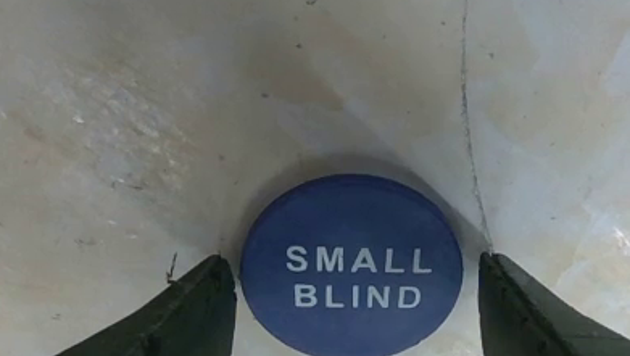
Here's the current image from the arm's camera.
Please compute the straight-line distance between pixel column 368, row 140 and pixel column 266, row 58. Report lengths in inches. Answer in a sentence. They're about 1.0 inches apart.
How far is pixel column 60, row 242 from where the picture was taken (inches)? Tell me briefly. About 6.0 inches.
So how far away from us is pixel column 368, row 140 in this picture (inches)? Answer in a sentence. Pixel column 368, row 140 sits about 5.4 inches away.
Please tell me the depth of pixel column 285, row 229 as seen from the camera. Report lengths in inches. Answer in a sentence. Its depth is about 5.5 inches.
What's the distance to pixel column 493, row 253 from the camera position (inches)? Answer in a sentence. It's roughly 5.9 inches from the lens.
I want to know how far pixel column 395, row 310 is from the camera. Report lengths in inches. Tell me briefly. Looks like 5.7 inches.
From where this photo was taken, how far away is pixel column 268, row 139 (inches)? Tell me briefly. Depth: 5.4 inches.
please estimate depth for pixel column 266, row 58
Report lengths in inches. Answer in a sentence. The camera is 5.1 inches from pixel column 266, row 58.
